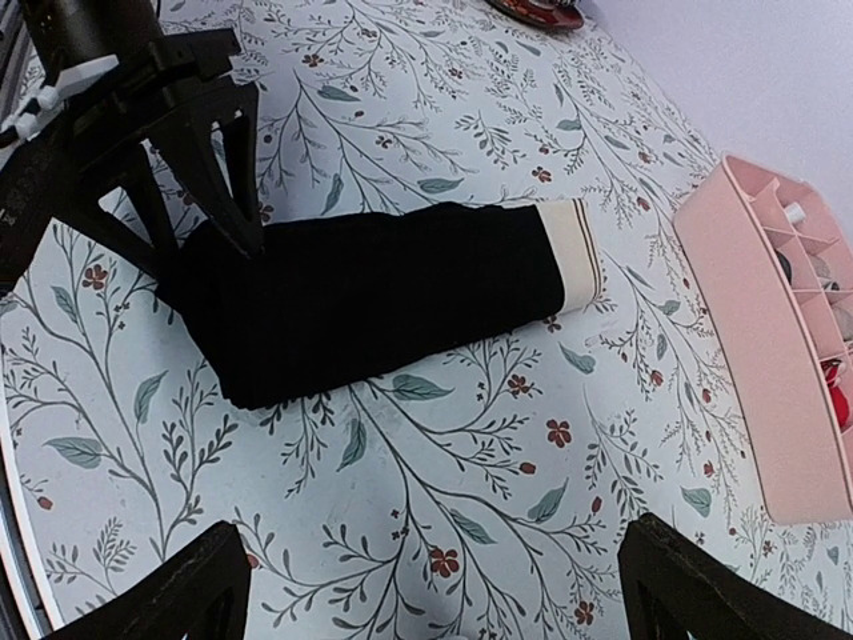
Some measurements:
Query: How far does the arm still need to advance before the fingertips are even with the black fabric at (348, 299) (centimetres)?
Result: 13.5 cm
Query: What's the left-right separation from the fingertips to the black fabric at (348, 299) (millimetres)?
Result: Left: 39 mm
